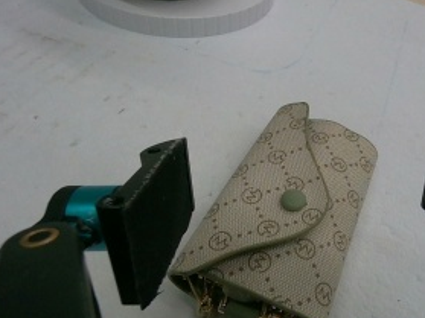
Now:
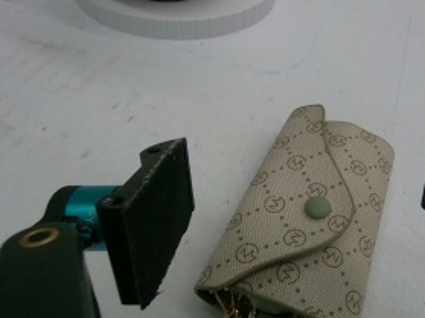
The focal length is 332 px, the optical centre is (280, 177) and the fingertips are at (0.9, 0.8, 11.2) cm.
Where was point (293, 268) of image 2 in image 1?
[265, 257]
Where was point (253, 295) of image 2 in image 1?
[224, 283]
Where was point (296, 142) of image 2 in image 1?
[278, 137]
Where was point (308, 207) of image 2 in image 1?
[284, 200]
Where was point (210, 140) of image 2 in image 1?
[198, 134]
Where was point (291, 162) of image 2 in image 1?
[272, 156]
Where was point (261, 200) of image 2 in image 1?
[239, 191]
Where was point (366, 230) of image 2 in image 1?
[341, 225]
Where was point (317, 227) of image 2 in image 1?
[291, 219]
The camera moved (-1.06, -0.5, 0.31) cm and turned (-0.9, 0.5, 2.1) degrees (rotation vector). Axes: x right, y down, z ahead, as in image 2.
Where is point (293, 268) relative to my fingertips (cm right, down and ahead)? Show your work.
Same point in image 1: (265, 257)
Lens distortion: small
With the camera's turn undone = (265, 257) rotated by (0.9, -0.5, -2.1) degrees = (265, 252)
Shift in x = 265 - 293 = -28 px
Pixels from centre = 265 - 280 = -15 px
Depth = (focal length * move right - pixels from centre * move ahead) / shift = (332 * (-1.06) - (-15) * 0.31) / (-28) = (-351.92 - (-4.65)) / (-28) = -347.27 / (-28) = 12.4 cm
Right of the camera = (x - centre x) * depth / focal length = (293 - 280) * 12.4 / 332 = 0.5 cm
Down from the camera = (y - centre y) * depth / focal length = (268 - 177) * 12.4 / 332 = 3.4 cm
From the fingertips = (right, down, depth) - fingertips = (0.5, 3.4, 12.4) - (0.9, 0.8, 11.2) = (-0.4, 2.6, 1.2) cm
Between the fingers? no
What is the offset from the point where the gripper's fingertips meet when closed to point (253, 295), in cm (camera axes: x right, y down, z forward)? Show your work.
Same point in image 1: (224, 283)
Lens distortion: small
With the camera's turn undone = (224, 283) rotated by (0.9, -0.5, -2.1) degrees = (225, 279)
Shift in x = 225 - 253 = -28 px
Pixels from centre = 225 - 280 = -55 px
Depth = (focal length * move right - pixels from centre * move ahead) / shift = (332 * (-1.06) - (-55) * 0.31) / (-28) = (-351.92 - (-17.05)) / (-28) = -334.87 / (-28) = 12.0 cm
Right of the camera = (x - centre x) * depth / focal length = (253 - 280) * 12.0 / 332 = -1.0 cm
Down from the camera = (y - centre y) * depth / focal length = (295 - 177) * 12.0 / 332 = 4.3 cm
From the fingertips = (right, down, depth) - fingertips = (-1.0, 4.3, 12.0) - (0.9, 0.8, 11.2) = (-1.9, 3.5, 0.8) cm
Between the fingers? no
